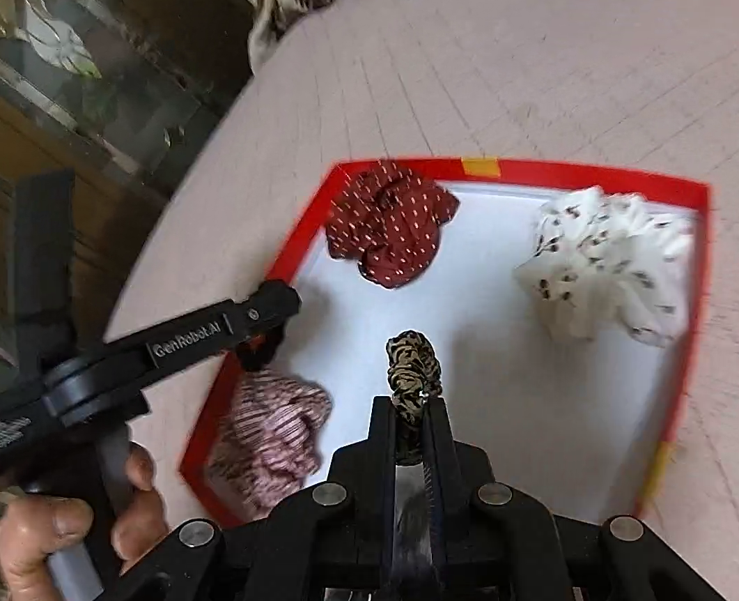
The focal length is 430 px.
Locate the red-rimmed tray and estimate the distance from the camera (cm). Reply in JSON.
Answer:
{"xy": [698, 236], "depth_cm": 15.3}

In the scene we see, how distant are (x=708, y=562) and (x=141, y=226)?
1097 millimetres

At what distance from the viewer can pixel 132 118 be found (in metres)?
0.834

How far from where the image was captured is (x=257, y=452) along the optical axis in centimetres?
22.6

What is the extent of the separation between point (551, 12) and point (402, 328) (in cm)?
33.7

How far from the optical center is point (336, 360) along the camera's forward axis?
0.259 m

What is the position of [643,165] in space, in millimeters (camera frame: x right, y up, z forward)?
(158, 79, 204)

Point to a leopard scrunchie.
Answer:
(413, 364)

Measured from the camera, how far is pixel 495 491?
0.077 meters

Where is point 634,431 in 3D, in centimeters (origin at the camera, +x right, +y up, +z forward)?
(11.0, -5.6, 14.9)

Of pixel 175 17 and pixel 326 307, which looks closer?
pixel 326 307

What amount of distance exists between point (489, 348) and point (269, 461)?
0.134 meters

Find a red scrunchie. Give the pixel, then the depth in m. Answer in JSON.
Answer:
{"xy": [389, 229], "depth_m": 0.246}

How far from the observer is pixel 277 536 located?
0.067m

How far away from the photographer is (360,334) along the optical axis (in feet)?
0.844

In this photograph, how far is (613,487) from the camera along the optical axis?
0.473 feet

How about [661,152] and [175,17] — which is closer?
[661,152]

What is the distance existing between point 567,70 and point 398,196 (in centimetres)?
17.5

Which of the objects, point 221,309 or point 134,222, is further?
point 134,222

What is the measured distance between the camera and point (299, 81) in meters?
0.529
